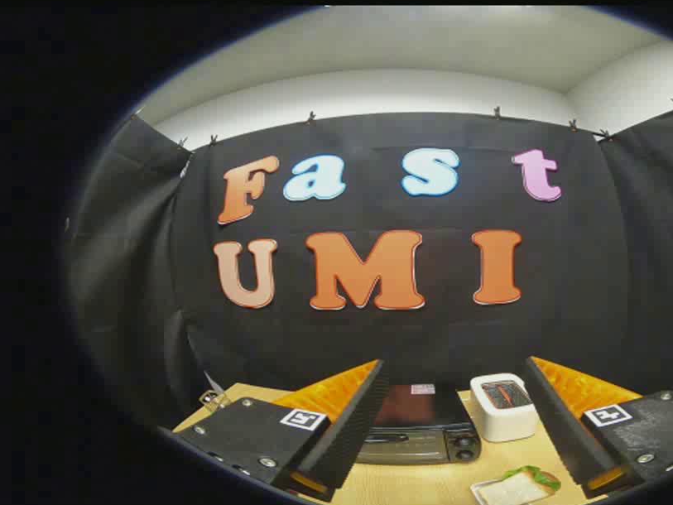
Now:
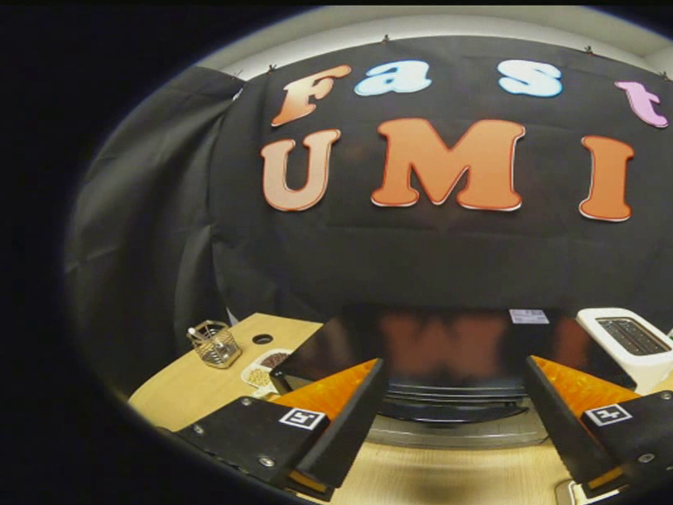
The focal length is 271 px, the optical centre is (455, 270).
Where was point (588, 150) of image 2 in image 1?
[478, 246]
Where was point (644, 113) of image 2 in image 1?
[536, 189]
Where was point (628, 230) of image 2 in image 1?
[521, 305]
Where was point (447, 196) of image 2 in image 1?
[366, 301]
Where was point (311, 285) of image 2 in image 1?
[271, 369]
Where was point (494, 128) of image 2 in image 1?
[397, 239]
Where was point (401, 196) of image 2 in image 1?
[332, 302]
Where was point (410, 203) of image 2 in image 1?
[339, 307]
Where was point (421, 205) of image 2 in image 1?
[348, 308]
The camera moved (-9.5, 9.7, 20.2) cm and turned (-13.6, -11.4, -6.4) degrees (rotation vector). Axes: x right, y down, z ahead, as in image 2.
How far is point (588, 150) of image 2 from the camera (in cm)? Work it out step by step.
Match in image 1: (478, 246)
Lens distortion: too large to triangulate
Depth by eye ~ 61.2 cm
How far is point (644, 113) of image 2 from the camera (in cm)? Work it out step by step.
Match in image 1: (536, 189)
Lens distortion: too large to triangulate
Depth by eye ~ 55.7 cm
